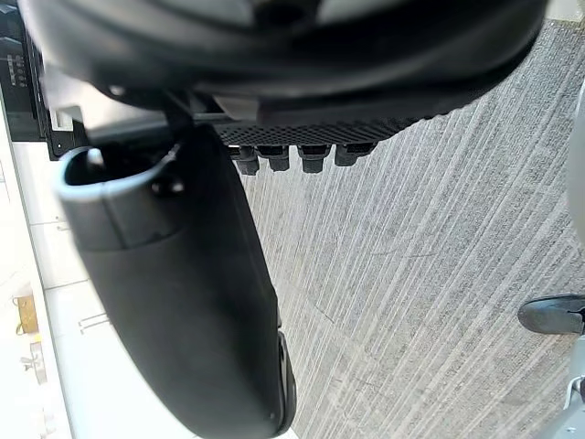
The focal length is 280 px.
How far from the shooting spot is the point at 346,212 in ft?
2.76

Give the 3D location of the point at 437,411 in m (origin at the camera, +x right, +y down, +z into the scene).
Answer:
(0.384, 0.495, 0.740)

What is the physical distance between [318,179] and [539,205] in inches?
22.00

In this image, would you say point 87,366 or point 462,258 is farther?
point 87,366

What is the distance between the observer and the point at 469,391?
669mm

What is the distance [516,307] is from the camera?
0.57 metres

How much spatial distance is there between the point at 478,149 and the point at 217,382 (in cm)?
67.1

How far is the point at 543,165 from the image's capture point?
1.628ft

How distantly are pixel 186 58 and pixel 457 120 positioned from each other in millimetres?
682

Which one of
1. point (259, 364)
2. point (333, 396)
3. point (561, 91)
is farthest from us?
point (333, 396)

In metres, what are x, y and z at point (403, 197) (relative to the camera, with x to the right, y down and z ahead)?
(0.278, -0.075, 0.703)

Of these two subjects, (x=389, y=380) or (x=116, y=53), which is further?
(x=389, y=380)

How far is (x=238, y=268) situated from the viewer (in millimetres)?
61

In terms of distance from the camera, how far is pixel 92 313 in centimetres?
144.2

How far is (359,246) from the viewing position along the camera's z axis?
828 millimetres

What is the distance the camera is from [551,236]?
0.50m

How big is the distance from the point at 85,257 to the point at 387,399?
39.78 inches

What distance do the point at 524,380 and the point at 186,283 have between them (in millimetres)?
795

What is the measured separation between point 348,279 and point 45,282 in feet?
5.22

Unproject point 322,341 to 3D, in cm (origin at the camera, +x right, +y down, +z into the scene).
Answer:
(10.0, 42.1, 101.1)

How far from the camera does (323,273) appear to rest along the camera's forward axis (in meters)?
0.96

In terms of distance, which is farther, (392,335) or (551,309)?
(392,335)

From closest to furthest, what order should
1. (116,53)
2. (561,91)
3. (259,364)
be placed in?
(116,53)
(259,364)
(561,91)
